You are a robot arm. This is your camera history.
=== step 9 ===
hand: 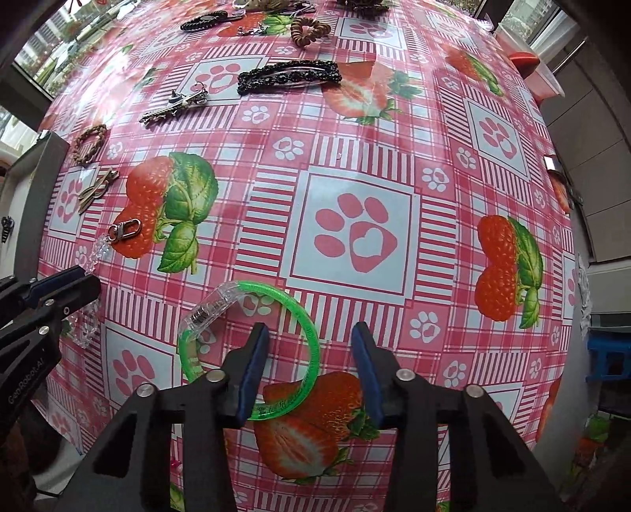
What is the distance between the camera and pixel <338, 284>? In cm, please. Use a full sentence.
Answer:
Pixel <338, 284> has a depth from the camera of 12.9 cm.
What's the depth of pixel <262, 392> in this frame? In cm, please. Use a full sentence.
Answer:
The depth at pixel <262, 392> is 12.3 cm.
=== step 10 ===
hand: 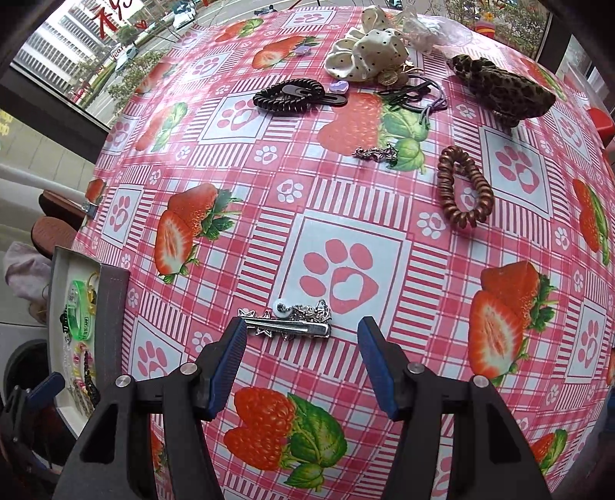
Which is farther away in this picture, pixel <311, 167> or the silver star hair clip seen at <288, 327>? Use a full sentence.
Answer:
Of pixel <311, 167> and the silver star hair clip seen at <288, 327>, the camera is farther from pixel <311, 167>.
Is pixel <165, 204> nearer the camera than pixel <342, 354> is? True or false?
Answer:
false
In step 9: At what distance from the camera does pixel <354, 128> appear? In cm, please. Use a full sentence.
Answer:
Pixel <354, 128> is at a depth of 14.1 cm.
